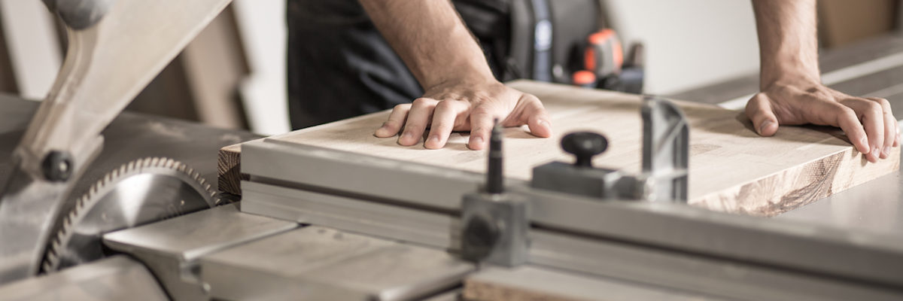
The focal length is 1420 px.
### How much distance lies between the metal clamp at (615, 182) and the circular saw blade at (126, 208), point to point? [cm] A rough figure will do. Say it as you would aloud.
fifty-three centimetres

